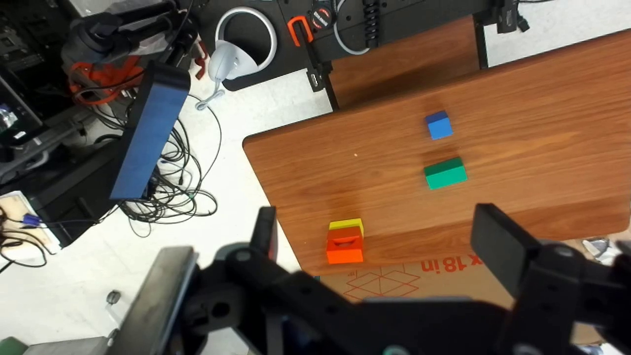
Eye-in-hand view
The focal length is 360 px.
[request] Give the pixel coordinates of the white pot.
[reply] Can't see any white pot.
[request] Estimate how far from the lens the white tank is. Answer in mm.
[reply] Can't see any white tank.
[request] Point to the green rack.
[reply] Can't see any green rack.
[request] the depth at the spot at x=254, y=199 (mm)?
[reply] 1717 mm.
[request] The green block located at x=446, y=175 and the spot at x=142, y=327: distance (mm)?
[reply] 567 mm.
